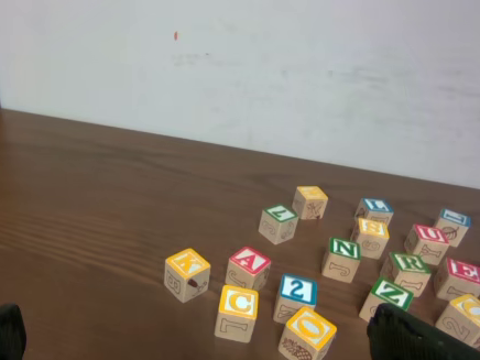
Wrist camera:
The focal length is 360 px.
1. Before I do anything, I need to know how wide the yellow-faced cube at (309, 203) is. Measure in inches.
1.6 inches
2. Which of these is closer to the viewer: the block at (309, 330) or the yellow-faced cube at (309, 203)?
the block
